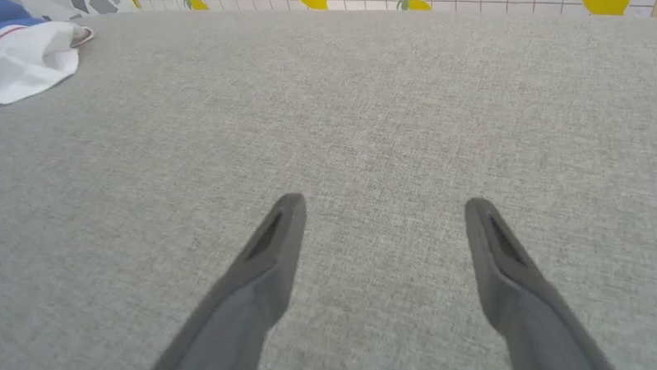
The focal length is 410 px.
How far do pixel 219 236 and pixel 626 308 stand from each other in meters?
0.139

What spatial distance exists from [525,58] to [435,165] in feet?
0.352

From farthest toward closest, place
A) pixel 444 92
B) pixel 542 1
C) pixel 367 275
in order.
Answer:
pixel 542 1 → pixel 444 92 → pixel 367 275

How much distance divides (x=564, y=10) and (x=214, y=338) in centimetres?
83.3

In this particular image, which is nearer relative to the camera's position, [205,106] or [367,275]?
[367,275]

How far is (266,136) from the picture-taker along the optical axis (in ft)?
0.679

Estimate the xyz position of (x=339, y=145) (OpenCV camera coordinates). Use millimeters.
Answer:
(5, -18, 189)

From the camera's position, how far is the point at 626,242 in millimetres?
122

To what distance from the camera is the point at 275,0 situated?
0.956 m

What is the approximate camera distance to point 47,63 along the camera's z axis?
31.4cm

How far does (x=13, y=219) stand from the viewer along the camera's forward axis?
203mm

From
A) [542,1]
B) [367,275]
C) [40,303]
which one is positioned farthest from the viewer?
[542,1]

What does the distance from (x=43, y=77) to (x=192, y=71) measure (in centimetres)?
11.7

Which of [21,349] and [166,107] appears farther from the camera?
[166,107]

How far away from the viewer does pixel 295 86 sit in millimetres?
239

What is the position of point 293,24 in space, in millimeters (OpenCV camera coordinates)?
(-27, -131, 332)

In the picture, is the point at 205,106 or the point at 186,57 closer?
the point at 205,106

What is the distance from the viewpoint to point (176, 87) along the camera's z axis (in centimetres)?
26.8

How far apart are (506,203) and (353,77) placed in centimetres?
12.6

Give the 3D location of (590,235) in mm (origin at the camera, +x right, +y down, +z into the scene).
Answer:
(87, 17, 127)

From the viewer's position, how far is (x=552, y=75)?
201 millimetres

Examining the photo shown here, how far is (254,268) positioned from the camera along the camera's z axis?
84mm

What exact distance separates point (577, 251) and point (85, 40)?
430 millimetres
